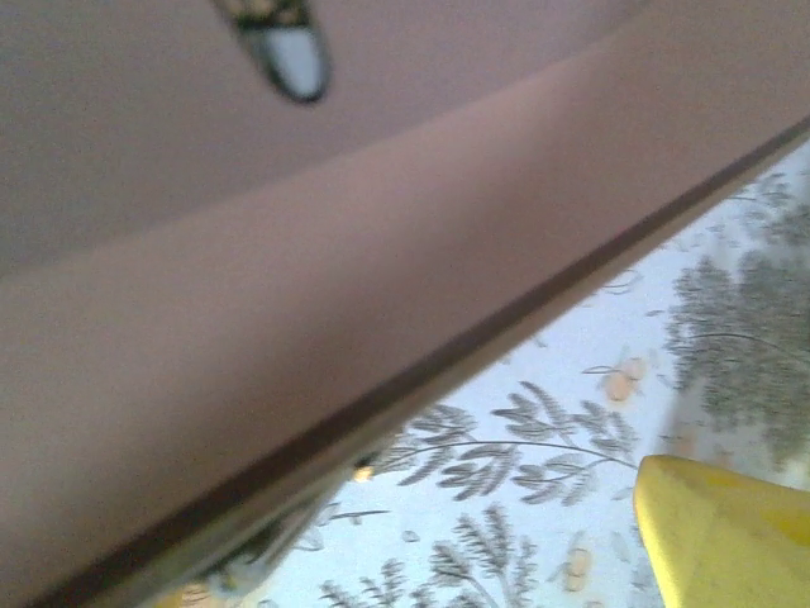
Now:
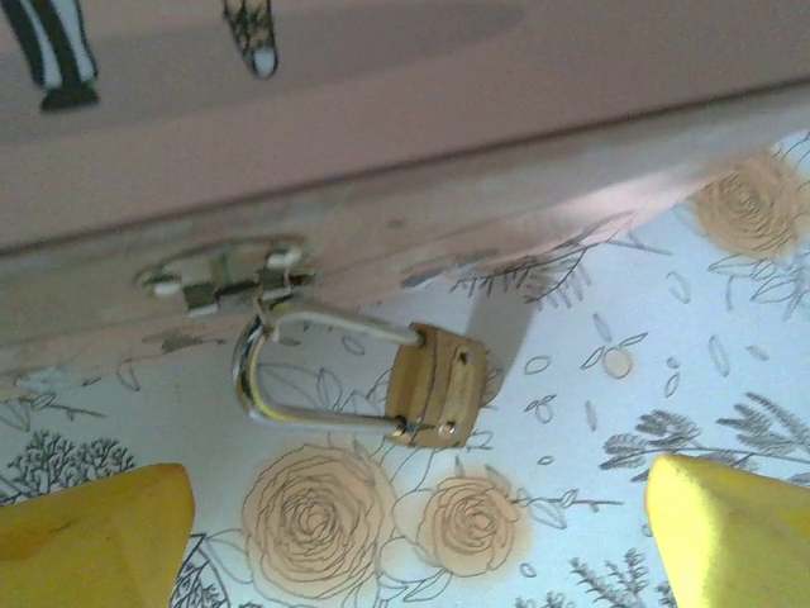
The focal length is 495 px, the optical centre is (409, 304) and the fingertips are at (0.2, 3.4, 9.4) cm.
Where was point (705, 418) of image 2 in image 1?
[481, 409]
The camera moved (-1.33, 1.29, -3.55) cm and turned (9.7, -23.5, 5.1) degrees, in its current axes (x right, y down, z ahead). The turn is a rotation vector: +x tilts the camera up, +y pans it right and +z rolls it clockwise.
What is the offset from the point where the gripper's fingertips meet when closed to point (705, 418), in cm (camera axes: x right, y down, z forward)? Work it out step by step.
Match in image 1: (481, 409)
Lens distortion: small
Corrected for the turn = (481, 409) rotated by (-9.7, 23.5, -5.1) degrees = (744, 510)
Shift in y = 510 − 418 = 92 px
Pixels from centre = 510 − 304 = 206 px
Depth = (focal length × move down − pixels from centre × move ahead) / shift = (495 × 1.29 − 206 × (-3.55)) / 92 = (638.55 − (-731.3)) / 92 = 1369.85 / 92 = 14.9 cm
Right of the camera = (x − centre x) × depth / focal length = (705 − 409) × 14.9 / 495 = 8.9 cm
Down from the camera = (y − centre y) × depth / focal length = (418 − 304) × 14.9 / 495 = 3.4 cm
From the fingertips = (right, down, depth) − fingertips = (8.9, 3.4, 14.9) − (0.2, 3.4, 9.4) = (8.7, 0.0, 5.5) cm
Between the fingers? no
